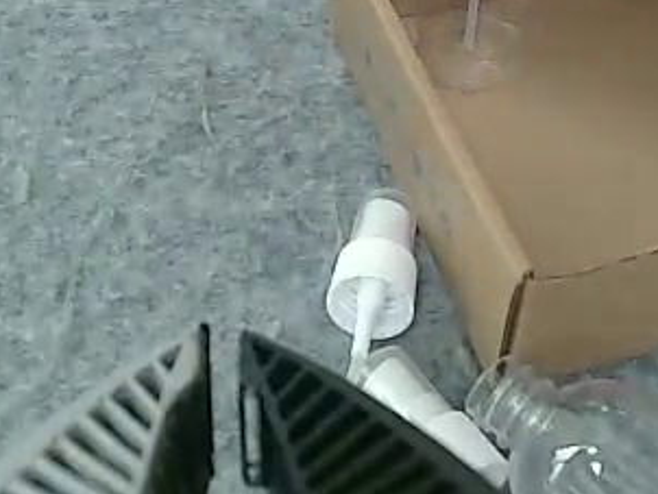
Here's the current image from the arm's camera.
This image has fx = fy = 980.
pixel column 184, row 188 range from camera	34.9 cm
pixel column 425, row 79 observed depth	28.5 cm
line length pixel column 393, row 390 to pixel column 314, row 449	15.7 cm
